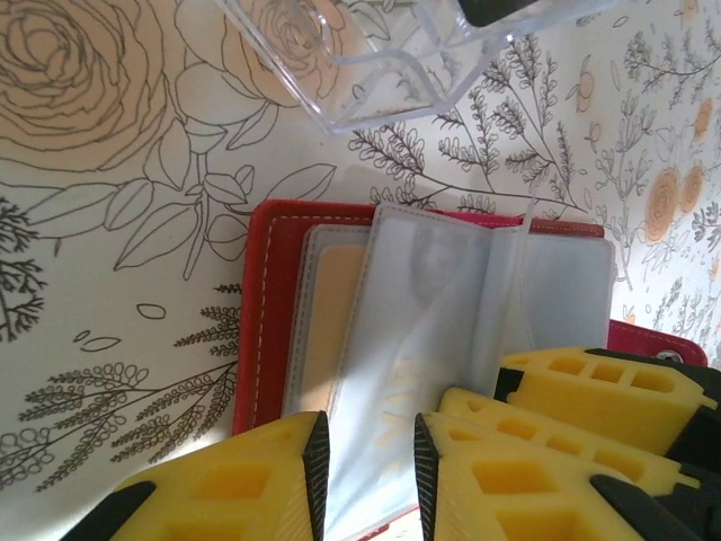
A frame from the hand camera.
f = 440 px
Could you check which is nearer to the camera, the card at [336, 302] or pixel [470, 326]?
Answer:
The card at [336, 302]
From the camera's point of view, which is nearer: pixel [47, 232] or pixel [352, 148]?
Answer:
Pixel [47, 232]
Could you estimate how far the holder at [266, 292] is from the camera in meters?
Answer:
0.091 meters
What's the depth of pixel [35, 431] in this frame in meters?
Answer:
0.077 meters
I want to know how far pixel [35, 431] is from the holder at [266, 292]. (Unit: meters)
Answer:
0.047 meters
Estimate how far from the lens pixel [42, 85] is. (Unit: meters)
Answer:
0.067 meters
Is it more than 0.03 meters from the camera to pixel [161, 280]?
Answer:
Yes
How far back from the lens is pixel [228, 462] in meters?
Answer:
0.070 meters
